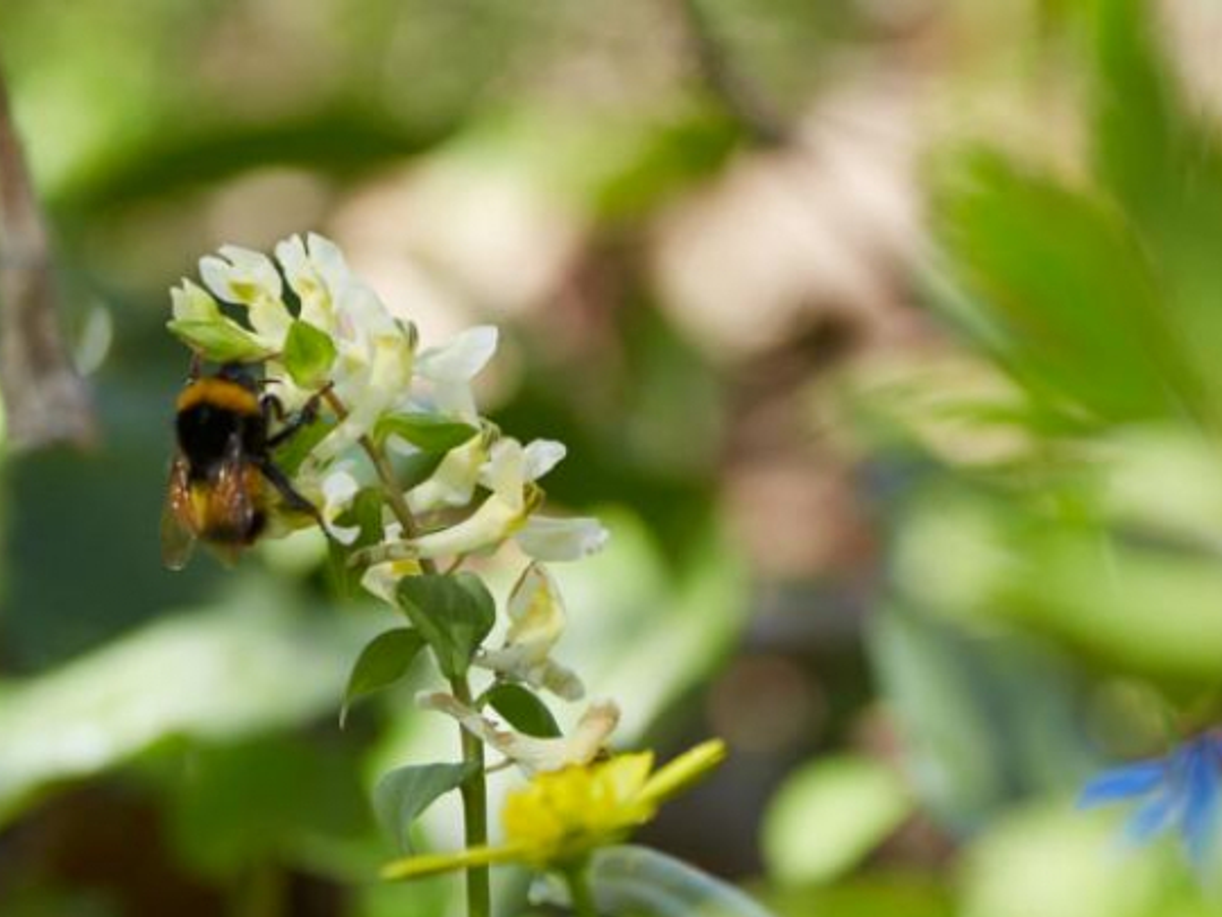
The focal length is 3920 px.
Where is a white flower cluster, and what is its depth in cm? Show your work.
Pixel: (415, 451)
Edges: (243, 247), (609, 732)
Span in the image = sqrt((609 - 243)**2 + (732 - 247)**2) = 608 px
Physical span ~ 4.9 cm
Depth = focal length * physical span / span in the image = 3920 * 4.9 / 608 = 31.6 cm
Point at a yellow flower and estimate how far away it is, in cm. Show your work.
Pixel: (578, 809)
Edges: (388, 877), (727, 750)
Span in the image = sqrt((727 - 388)**2 + (877 - 750)**2) = 362 px
Physical span ~ 2.6 cm
Depth = focal length * physical span / span in the image = 3920 * 2.6 / 362 = 28.2 cm
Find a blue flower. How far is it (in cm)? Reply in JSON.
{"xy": [1193, 780], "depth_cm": 39.1}
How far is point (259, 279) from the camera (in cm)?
31.7
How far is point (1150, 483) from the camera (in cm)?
53.9
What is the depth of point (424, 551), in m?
0.313
